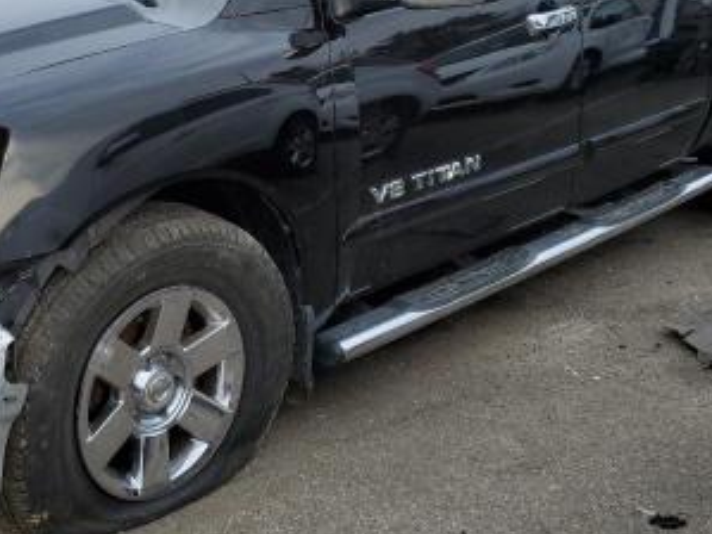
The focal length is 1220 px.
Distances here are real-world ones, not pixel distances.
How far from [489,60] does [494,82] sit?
73 mm

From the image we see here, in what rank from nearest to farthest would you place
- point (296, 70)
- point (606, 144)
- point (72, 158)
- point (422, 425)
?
point (72, 158), point (296, 70), point (422, 425), point (606, 144)

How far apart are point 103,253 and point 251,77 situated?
63cm

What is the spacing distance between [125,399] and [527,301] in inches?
89.6

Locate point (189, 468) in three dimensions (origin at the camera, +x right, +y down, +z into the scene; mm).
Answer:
(-442, 531, 3251)

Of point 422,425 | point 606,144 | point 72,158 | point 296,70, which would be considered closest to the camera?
point 72,158

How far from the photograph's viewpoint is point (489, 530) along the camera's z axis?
329 cm

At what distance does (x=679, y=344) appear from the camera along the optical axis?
4.58 m

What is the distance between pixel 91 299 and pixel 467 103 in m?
1.51

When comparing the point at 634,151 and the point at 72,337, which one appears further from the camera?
the point at 634,151

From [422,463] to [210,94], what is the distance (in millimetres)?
1284

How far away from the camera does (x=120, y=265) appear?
2836 millimetres

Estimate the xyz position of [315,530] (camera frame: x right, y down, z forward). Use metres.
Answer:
(-0.11, 0.68, 3.23)

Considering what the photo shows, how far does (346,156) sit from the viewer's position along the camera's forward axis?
3414mm

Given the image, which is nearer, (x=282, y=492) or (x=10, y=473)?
(x=10, y=473)

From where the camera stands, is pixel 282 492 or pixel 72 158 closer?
pixel 72 158

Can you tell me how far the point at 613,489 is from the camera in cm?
354

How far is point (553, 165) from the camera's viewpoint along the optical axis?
431 centimetres

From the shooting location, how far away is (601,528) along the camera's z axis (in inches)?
132

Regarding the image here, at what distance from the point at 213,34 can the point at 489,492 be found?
146 centimetres

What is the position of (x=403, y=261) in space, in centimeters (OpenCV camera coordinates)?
(14, -2, 380)

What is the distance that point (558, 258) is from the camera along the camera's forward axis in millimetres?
4399

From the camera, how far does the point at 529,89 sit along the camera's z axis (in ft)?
13.3
